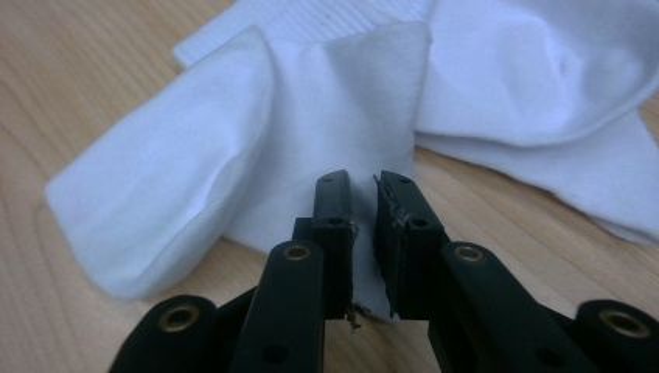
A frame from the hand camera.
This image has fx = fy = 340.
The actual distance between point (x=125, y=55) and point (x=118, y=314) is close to 0.107 metres.
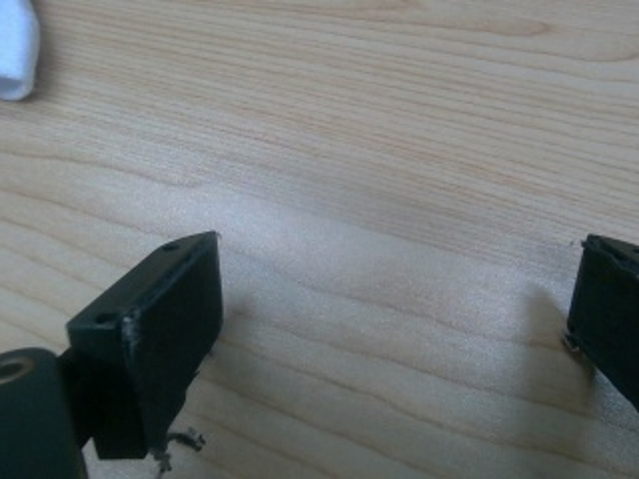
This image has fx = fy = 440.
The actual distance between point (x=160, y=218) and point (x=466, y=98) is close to 0.096 metres.
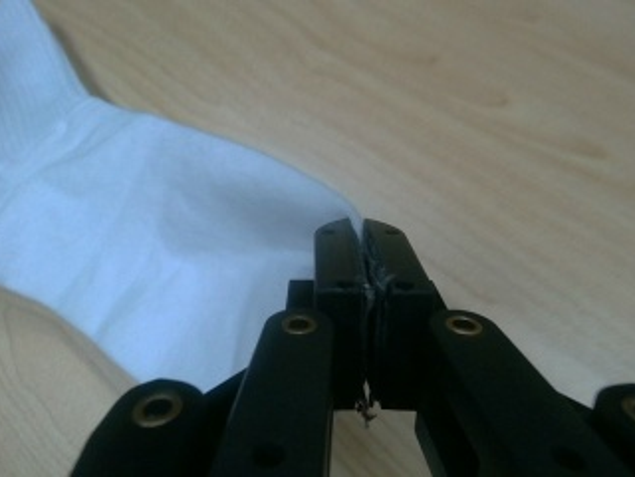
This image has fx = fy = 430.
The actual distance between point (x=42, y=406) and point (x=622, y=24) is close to 0.333 metres.
